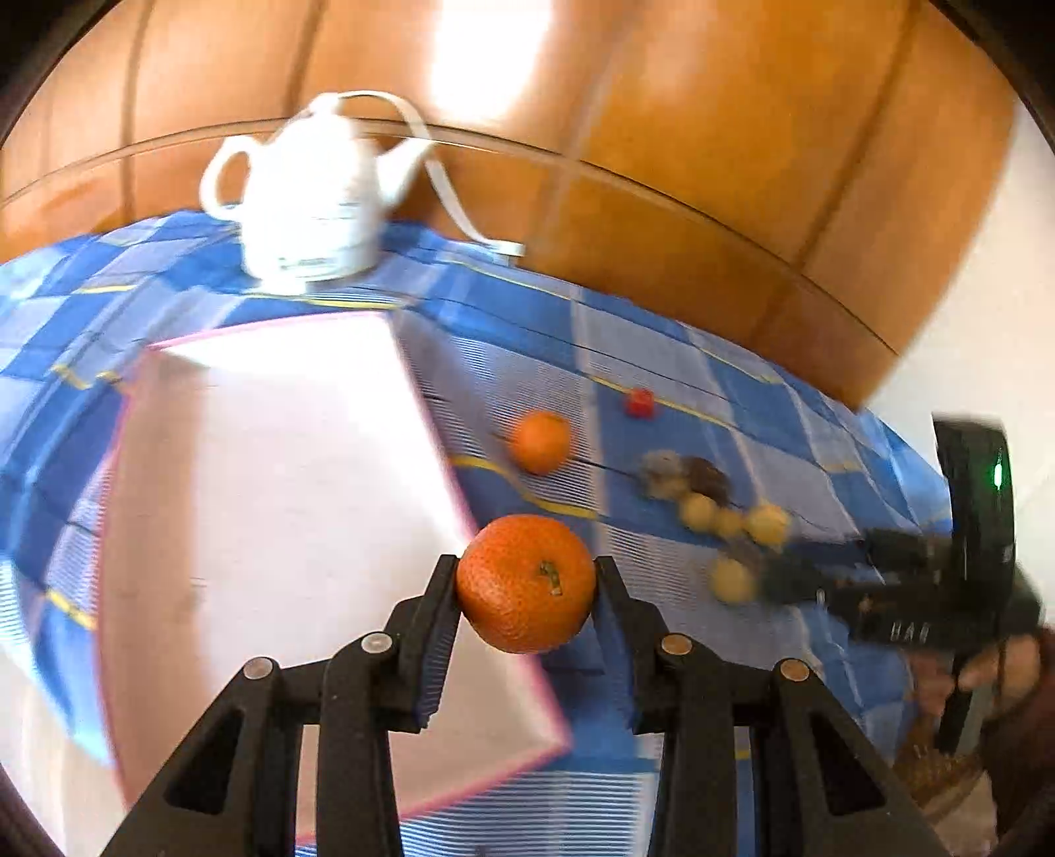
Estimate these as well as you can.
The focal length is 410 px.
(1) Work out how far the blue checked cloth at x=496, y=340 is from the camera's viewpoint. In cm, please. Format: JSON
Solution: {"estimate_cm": 34.3}
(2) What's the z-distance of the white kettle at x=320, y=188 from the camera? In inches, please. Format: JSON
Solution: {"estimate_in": 10.1}
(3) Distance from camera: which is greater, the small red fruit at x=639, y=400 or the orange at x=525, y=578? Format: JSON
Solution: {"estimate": "small red fruit"}
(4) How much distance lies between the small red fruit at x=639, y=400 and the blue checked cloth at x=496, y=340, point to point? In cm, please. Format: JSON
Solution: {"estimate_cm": 13.4}
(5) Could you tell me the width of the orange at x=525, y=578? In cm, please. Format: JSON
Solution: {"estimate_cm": 3.7}
